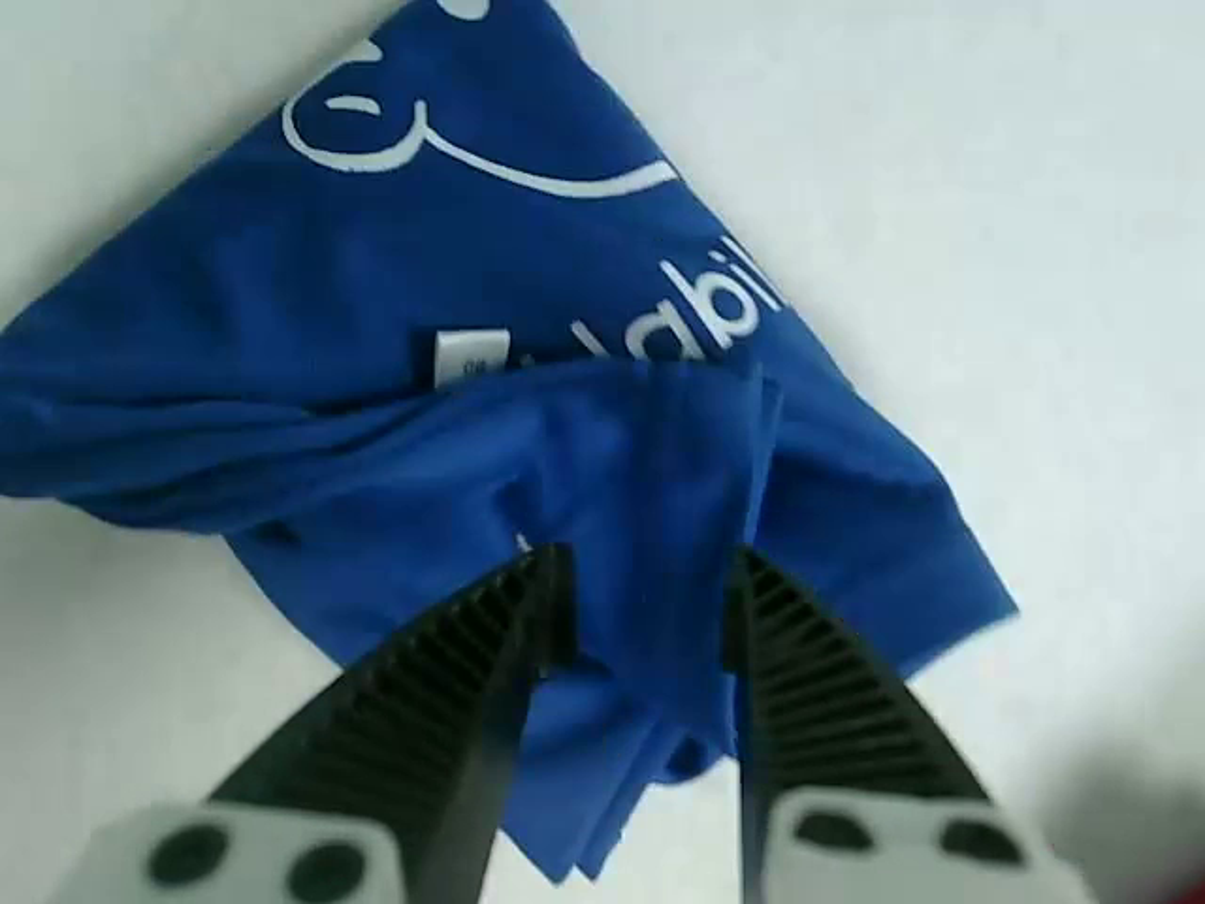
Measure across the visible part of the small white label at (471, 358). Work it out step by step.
Actual size ≈ 1.4 cm
Edges: (433, 358), (507, 358)
Size in pixels = 507 - 433 = 74 px
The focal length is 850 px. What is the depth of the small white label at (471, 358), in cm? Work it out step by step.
Depth = focal length · actual size / size in pixels = 850 · 1.4 / 74 = 16.1 cm
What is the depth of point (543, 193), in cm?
16.6
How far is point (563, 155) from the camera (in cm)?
16.8
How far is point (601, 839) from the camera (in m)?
0.175
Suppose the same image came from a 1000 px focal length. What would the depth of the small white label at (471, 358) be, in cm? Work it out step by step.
Depth = focal length · actual size / size in pixels = 1000 · 1.4 / 74 = 18.9 cm
